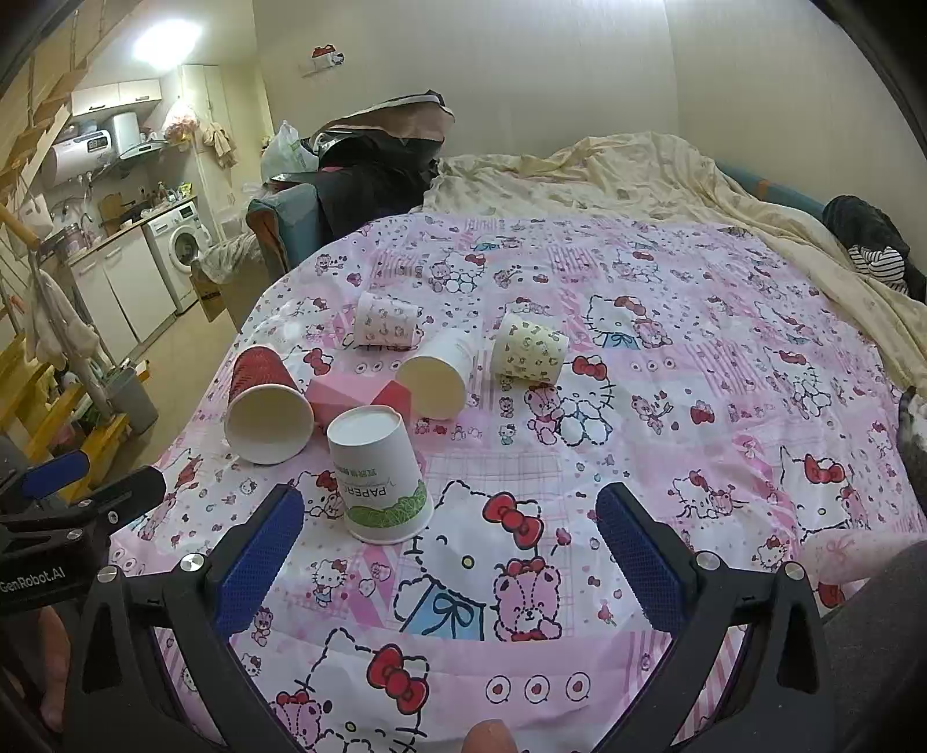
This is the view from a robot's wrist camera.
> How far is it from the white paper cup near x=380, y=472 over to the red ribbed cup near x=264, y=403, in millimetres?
Just about 145 mm.
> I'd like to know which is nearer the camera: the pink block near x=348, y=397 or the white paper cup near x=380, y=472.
The white paper cup is nearer the lens.
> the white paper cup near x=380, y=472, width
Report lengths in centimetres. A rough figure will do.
Around 6 cm across.
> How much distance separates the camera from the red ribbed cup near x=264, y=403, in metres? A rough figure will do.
The depth is 0.29 m.
